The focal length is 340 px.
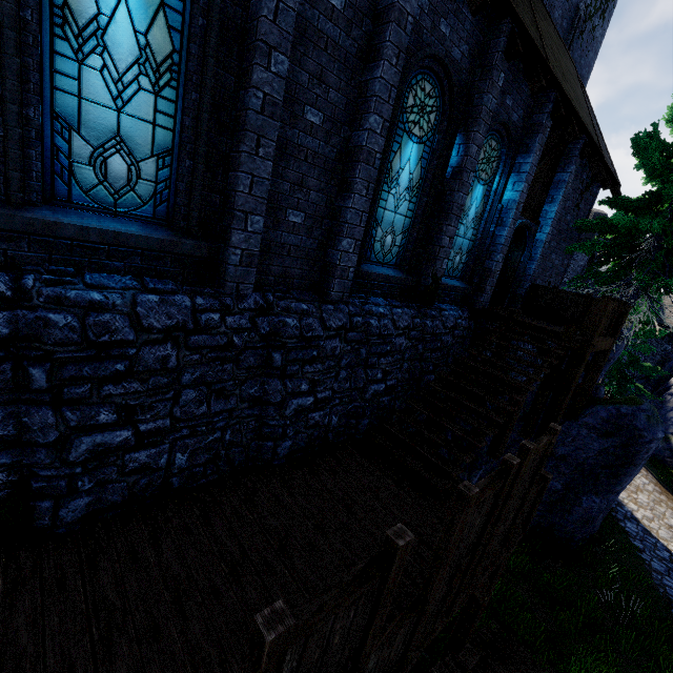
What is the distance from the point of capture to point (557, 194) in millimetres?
11203

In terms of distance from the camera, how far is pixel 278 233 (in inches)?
216

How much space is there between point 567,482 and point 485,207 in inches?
373

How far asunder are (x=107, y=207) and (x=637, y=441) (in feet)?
48.9

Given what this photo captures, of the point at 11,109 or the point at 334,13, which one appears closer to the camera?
the point at 11,109

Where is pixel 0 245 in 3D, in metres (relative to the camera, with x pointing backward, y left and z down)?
(-3.50, 3.50, -0.95)

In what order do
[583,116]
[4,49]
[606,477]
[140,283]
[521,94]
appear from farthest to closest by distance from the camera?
[606,477] → [583,116] → [521,94] → [140,283] → [4,49]

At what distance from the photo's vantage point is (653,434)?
10820mm

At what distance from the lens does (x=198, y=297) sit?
15.3ft

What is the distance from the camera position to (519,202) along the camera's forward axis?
9445mm

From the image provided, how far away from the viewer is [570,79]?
10.6 m

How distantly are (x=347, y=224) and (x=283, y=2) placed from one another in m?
2.84

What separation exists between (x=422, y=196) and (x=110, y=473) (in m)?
7.47

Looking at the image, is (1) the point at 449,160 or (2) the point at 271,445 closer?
(2) the point at 271,445

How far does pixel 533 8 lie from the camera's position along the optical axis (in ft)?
27.0

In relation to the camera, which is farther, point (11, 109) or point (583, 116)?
point (583, 116)

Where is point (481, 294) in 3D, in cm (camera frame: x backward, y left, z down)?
(-1015, -436, -125)

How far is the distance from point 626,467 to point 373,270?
38.2 ft

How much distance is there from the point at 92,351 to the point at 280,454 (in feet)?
11.1

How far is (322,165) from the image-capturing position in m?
5.57

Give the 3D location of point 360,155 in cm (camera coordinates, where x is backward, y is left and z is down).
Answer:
(-554, -39, -299)

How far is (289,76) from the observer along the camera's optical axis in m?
4.75

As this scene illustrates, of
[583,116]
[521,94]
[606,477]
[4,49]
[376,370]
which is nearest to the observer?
[4,49]
